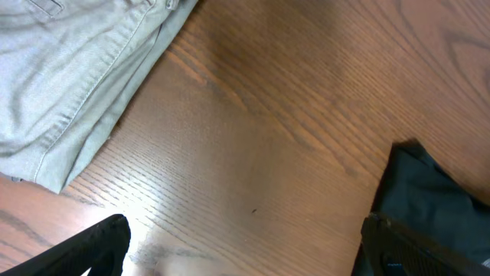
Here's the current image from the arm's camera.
sideways offset of the black fabric near (421, 198) from fingertips: 10.4 inches to the right
fingers to the black fabric near (421, 198) forward along the gripper's pointing direction: 8.9 inches
